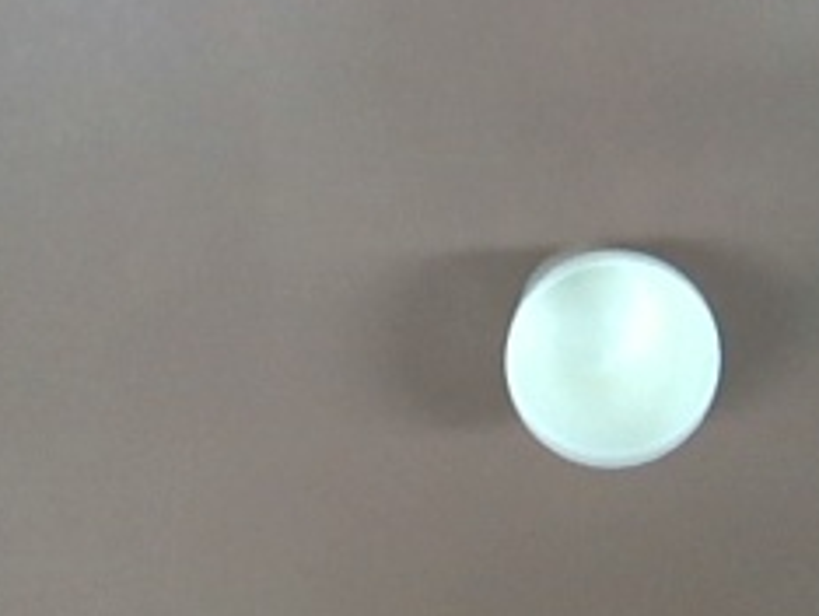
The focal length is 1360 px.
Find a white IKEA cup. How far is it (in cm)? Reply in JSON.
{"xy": [614, 337], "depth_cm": 48.7}
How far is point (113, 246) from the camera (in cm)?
57.8
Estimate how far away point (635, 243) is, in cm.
56.9
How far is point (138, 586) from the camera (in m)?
0.60
